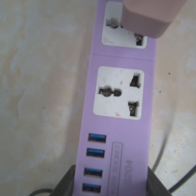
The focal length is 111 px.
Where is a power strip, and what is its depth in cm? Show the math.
Position in the image: (117, 127)
Edges: (84, 97), (152, 104)
Span in pixels = √((152 − 84)² + (104 − 97)²) = 68 px
Physical span ≈ 4.4 cm
Distance = focal length × physical span / span in pixels = 111 × 4.4 / 68 = 7.2 cm
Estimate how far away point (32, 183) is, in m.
0.094
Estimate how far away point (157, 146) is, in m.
0.097
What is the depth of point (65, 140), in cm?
9.9
